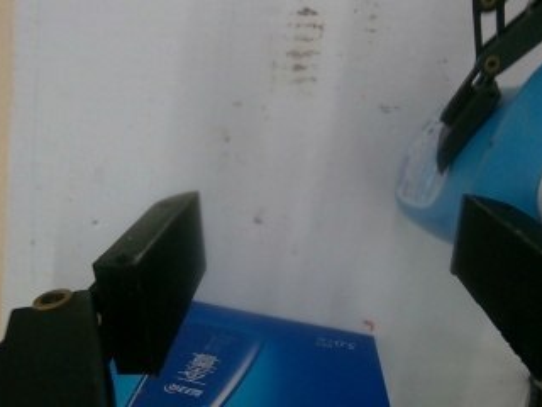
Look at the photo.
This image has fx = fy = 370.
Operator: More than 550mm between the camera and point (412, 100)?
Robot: No.
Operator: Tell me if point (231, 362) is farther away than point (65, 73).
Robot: No.
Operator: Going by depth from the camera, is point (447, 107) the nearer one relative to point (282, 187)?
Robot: Yes.
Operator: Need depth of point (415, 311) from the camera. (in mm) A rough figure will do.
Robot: Roughly 314mm from the viewpoint.
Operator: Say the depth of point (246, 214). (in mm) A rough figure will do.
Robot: Approximately 330mm.
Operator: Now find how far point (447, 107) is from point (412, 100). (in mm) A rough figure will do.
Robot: Somewhere around 154mm.
